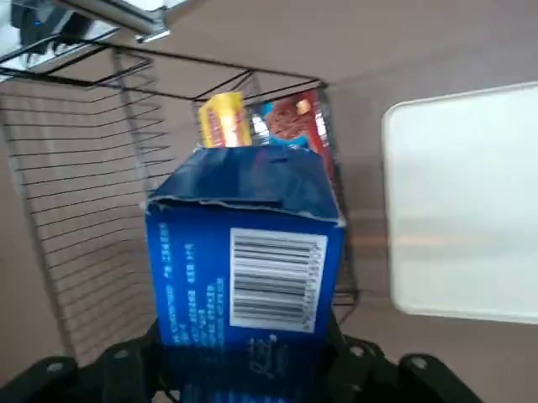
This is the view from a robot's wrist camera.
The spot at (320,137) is 0.062 metres above the tabletop.
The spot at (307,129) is 0.066 metres above the tabletop.
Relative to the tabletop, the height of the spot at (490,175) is 0.000 metres.
